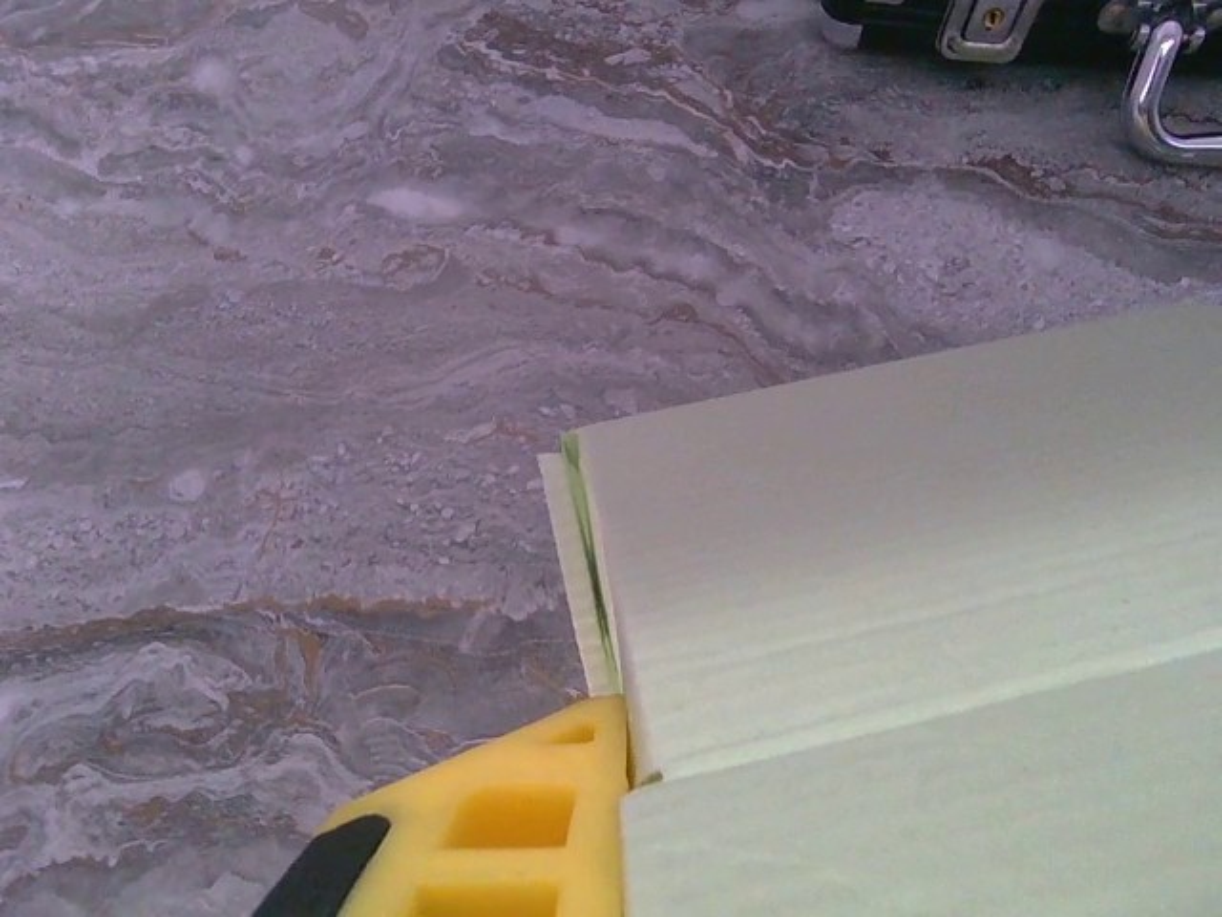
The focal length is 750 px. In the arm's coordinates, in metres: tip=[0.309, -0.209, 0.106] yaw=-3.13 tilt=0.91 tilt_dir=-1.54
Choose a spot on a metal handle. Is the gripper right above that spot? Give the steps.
Metal handle: pixel (1148, 132)
Going straight down, the gripper lands at: (630, 741)
Error right in the image ≈ 0.159 m
Error up in the image ≈ 0.184 m
Image right, in the arm's axes = (cos(yaw), sin(yaw)) = (cos(-3.13), sin(-3.13)) = (-1.000, -0.012)
Image up, in the arm's axes = (-sin(yaw), cos(yaw)) = (0.012, -1.000)
Move = error right * image right + error up * image up = 0.159 * (-1.000, -0.012) + 0.184 * (0.012, -1.000) = (-0.157, -0.186) m
New position = tip + move = (0.309, -0.209) + (-0.157, -0.186) = (0.152, -0.395) m
Distance to move = sqrt((-0.157)^2 + (-0.186)^2) = 0.243 m
Lined up (within 0.02 m)? 0.243 >= 0.02, so no
